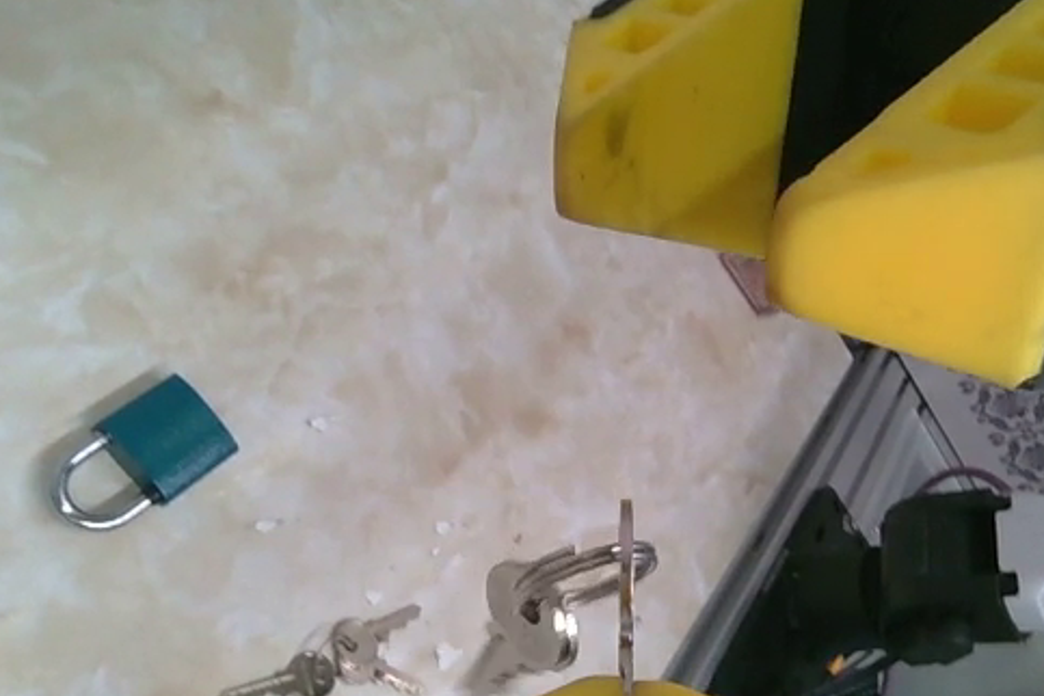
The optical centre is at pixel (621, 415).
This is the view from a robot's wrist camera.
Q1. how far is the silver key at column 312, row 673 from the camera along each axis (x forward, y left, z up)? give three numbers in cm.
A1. 33.2, 12.1, -10.1

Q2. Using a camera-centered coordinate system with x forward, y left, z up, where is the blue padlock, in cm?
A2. 30.6, 16.4, -0.9

